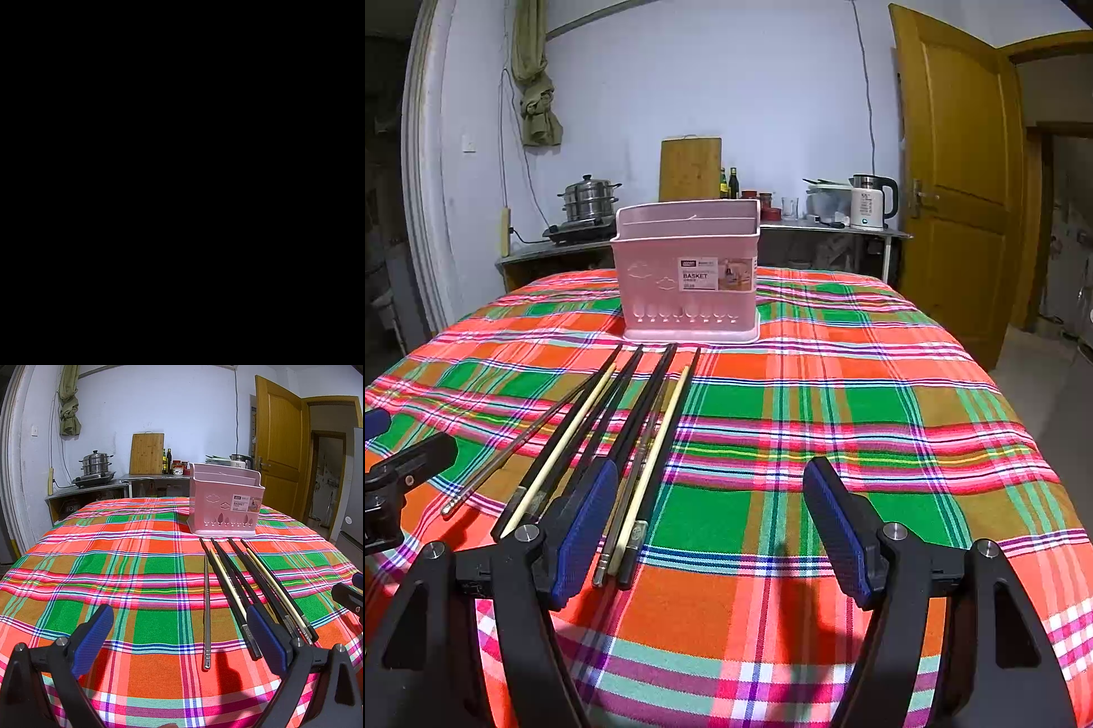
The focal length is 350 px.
Is the kettle at (870, 202) or is point (462, 465) the farther one from the camera?
Options: the kettle at (870, 202) | point (462, 465)

the kettle at (870, 202)

What's the camera depth reading for the wooden door at (951, 186)?
Options: 0.66 m | 1.21 m | 0.36 m

1.21 m

I'd like the distance from the camera to point (501, 267).
Options: 1.31 m | 2.49 m

1.31 m

Camera-wise, point (896, 250) or point (662, 432), which is closer?
Options: point (662, 432) | point (896, 250)

point (662, 432)

